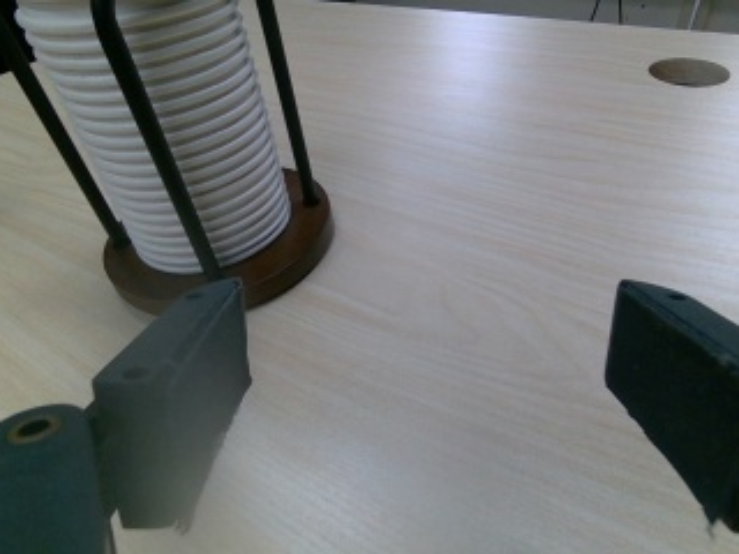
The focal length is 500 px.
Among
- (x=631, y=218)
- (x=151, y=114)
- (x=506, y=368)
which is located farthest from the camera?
(x=631, y=218)

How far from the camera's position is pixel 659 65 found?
0.346 m

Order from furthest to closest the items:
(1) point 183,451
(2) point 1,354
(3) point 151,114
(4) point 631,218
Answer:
(4) point 631,218 > (2) point 1,354 > (3) point 151,114 > (1) point 183,451

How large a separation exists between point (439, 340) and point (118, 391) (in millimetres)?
139

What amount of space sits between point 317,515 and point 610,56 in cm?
37.4

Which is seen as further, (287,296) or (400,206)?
(400,206)

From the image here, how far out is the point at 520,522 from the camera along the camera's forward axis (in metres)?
0.139

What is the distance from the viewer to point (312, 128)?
32.8 centimetres

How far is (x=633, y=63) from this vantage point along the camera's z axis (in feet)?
1.161

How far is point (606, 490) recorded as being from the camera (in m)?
0.143

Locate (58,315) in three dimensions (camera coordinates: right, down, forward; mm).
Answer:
(-136, 17, 223)

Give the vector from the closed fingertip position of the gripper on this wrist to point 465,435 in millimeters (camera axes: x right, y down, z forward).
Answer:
(19, 44, 48)

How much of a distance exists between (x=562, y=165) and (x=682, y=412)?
21.5cm

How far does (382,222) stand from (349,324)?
6.7cm

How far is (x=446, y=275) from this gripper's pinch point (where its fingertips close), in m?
0.105

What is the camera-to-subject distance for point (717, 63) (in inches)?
13.40

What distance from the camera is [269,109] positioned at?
35.6cm

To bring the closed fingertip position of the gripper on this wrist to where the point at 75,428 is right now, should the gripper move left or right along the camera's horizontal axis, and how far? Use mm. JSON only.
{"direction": "left", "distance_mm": 46}

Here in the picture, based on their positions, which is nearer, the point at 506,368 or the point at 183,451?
the point at 183,451

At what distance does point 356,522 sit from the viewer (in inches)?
5.68

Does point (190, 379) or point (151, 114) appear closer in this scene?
point (190, 379)

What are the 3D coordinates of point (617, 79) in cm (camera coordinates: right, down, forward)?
(17.0, -13.5, 33.6)

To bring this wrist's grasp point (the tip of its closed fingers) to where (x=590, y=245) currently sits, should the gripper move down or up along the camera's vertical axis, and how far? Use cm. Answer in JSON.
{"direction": "up", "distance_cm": 2.0}

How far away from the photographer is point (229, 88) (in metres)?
0.180

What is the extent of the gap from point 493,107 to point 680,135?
0.362 feet

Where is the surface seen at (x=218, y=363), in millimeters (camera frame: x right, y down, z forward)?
(-25, 14, 83)
